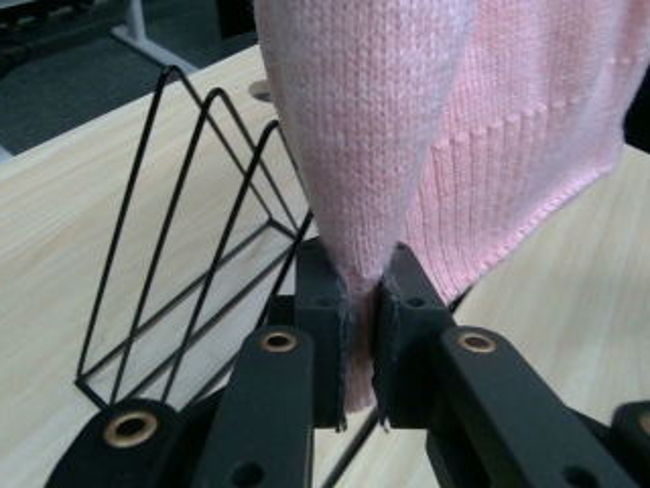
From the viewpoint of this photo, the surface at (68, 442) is 25 cm away.
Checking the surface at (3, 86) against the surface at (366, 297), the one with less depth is the surface at (366, 297).
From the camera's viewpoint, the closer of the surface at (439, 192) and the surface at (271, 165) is the surface at (439, 192).
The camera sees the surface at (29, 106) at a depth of 150 cm.
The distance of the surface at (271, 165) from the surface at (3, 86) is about 165 cm.
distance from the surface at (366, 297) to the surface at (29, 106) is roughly 183 cm
